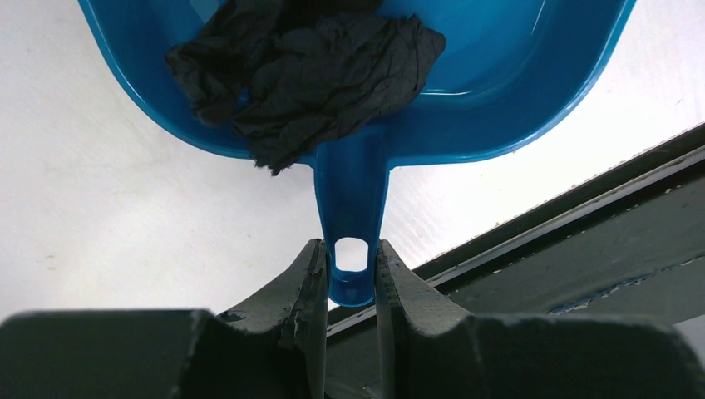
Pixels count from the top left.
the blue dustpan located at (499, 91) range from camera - 4 inches.
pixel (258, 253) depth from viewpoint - 9 inches.
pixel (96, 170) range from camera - 8 inches.
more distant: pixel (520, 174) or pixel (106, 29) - Pixel (520, 174).
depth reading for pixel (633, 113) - 7 inches.
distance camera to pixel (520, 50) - 4 inches.
